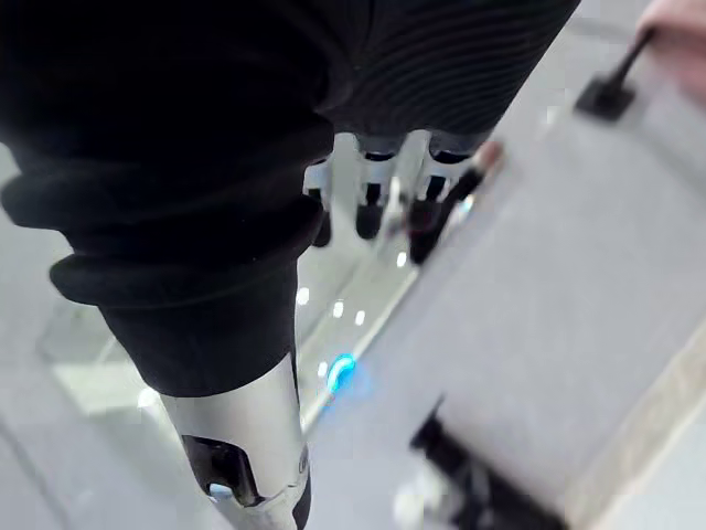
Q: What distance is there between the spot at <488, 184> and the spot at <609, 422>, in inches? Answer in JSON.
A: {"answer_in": 12.7}
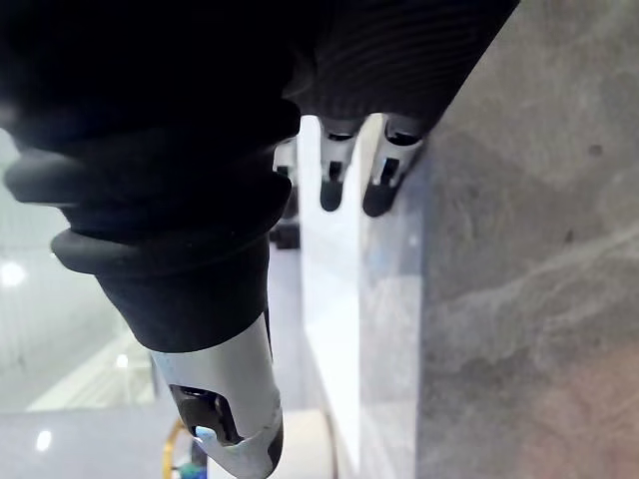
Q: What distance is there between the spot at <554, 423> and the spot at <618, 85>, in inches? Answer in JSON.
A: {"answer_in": 5.6}
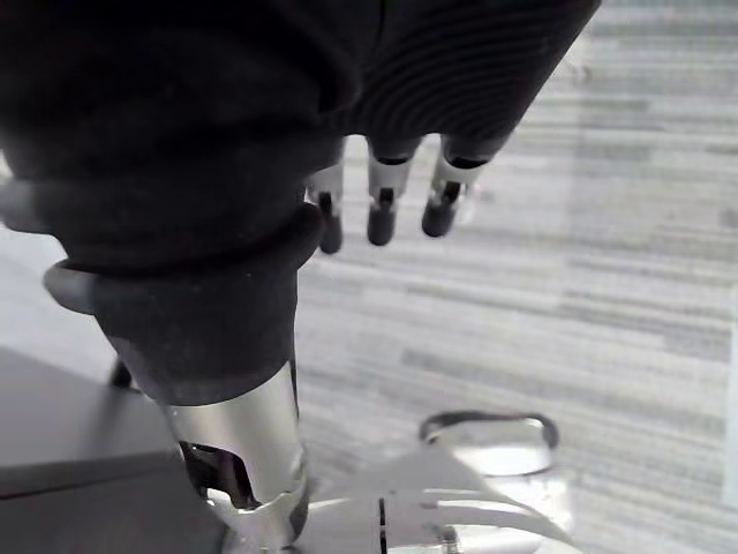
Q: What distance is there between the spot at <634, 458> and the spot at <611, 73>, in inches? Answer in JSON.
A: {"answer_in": 25.7}
